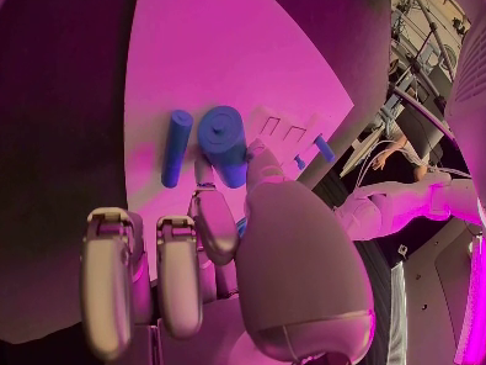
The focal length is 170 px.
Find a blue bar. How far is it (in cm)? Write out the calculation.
Pixel: (176, 147)
Edge pixels: (167, 186), (183, 111)
Size in the image = √((183 - 167)² + (186 - 111)²) = 77 px
Real size ≈ 4.9 cm
Depth = focal length × real size / size in the image = 170 × 4.9 / 77 = 10.8 cm
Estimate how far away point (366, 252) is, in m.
1.817
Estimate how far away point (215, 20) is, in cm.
7.0
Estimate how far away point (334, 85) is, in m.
0.192
